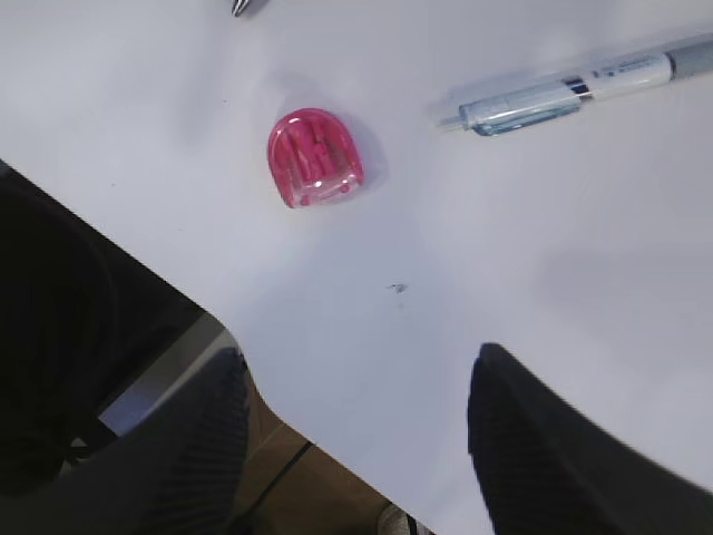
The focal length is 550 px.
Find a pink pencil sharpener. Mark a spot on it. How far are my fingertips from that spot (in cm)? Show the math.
Where the fingertips would meet: at (353, 360), depth ≈ 12.1 cm
Pink pencil sharpener: at (315, 166), depth ≈ 22.9 cm
Ahead = object depth − fingertip depth = 22.9 − 12.1 = 10.8 cm
Right of the fingertips ≈ -1.7 cm
Down from the fingertips ≈ -5.9 cm
Distance = √(ahead² + right² + down²) = √(10.8² + (-1.7)² + (-5.9)²) = 12.4 cm
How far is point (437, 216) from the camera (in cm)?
25.1
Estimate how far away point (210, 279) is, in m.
0.266
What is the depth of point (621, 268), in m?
0.254
